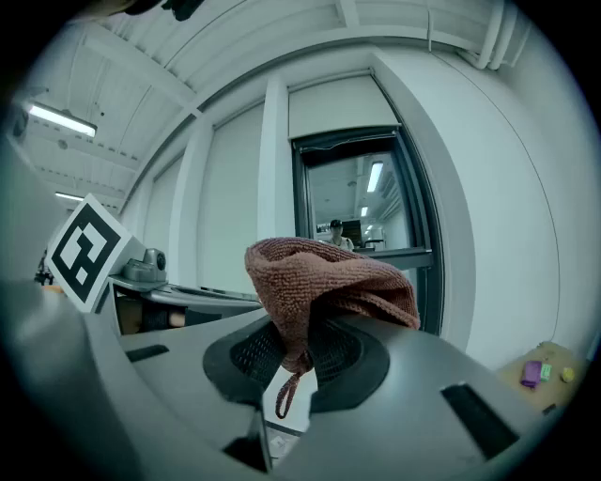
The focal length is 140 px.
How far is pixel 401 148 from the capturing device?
2.197 feet

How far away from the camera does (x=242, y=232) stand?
2.823 ft

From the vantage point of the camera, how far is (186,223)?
0.946 m

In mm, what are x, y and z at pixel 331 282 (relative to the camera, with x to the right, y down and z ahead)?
(16, 24, 73)

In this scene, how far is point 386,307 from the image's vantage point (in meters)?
0.078

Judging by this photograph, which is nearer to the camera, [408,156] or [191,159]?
[408,156]

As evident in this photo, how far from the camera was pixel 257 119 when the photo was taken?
3.236 ft

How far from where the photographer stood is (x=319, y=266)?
0.249 feet

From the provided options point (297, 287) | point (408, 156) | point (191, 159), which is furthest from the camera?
point (191, 159)

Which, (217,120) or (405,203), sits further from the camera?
(217,120)

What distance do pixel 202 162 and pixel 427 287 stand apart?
6.486 feet

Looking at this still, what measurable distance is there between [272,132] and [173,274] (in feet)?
3.929

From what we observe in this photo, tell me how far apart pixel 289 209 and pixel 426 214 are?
28.82 inches

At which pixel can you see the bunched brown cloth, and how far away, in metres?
(319,277), 0.073 metres

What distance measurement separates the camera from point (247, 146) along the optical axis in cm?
96.9

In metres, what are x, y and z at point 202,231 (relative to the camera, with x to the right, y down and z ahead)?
(-0.806, -0.050, 1.012)

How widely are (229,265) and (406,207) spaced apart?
3.901ft

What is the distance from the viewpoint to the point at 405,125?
614 millimetres
